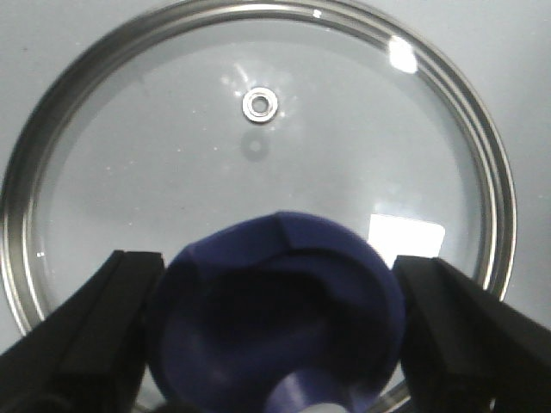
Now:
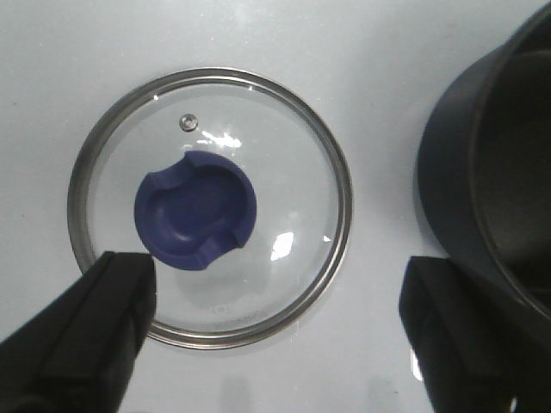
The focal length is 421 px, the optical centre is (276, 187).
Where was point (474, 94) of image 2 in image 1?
out of view
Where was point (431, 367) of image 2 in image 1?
on the gripper
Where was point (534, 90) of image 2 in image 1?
out of view
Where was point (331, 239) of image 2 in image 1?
hidden
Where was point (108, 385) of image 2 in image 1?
on the gripper
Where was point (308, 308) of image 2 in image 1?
out of view
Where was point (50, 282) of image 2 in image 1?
out of view
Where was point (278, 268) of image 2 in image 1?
hidden
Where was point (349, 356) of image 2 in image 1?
out of view
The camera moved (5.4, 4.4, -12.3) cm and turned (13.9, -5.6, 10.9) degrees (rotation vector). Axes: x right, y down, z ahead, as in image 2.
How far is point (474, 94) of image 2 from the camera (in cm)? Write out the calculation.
Same point in image 1: out of view, so can't triangulate
Estimated depth ~ 18.6 cm
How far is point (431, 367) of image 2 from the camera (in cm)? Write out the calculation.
Same point in image 1: it moves with the camera, so can't triangulate
Estimated depth ~ 8.9 cm
